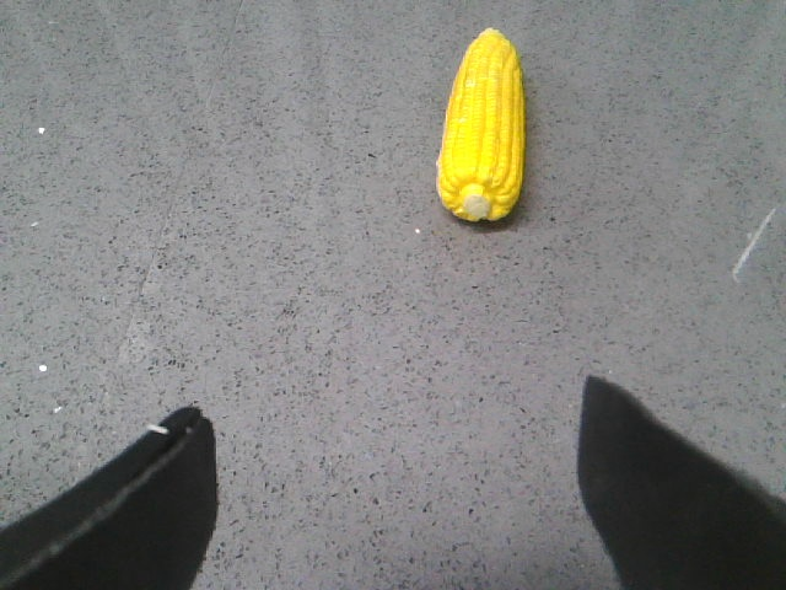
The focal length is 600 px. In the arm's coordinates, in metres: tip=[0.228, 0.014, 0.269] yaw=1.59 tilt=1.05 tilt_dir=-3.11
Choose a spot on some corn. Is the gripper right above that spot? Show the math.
Corn: at (482, 156)
Spot straight below the gripper: below the image
Offset right in the image ≈ 0.045 m
Offset up in the image ≈ 0.221 m
Image right, in the arm's axes = (cos(yaw), sin(yaw)) = (cos(1.59), sin(1.59)) = (-0.019, 1.000)
Image up, in the arm's axes = (-sin(yaw), cos(yaw)) = (-1.000, -0.019)
Move = offset right × image right + offset up × image up = 0.045 × (-0.019, 1.000) + 0.221 × (-1.000, -0.019) = (-0.222, 0.041) m
Target = tip + move = (0.228, 0.014) + (-0.222, 0.041) = (0.006, 0.055) m
Length of the move = √((-0.222)² + 0.041²) = 0.226 m
Lined up (within 0.02 m)? 0.226 ≥ 0.02, so no
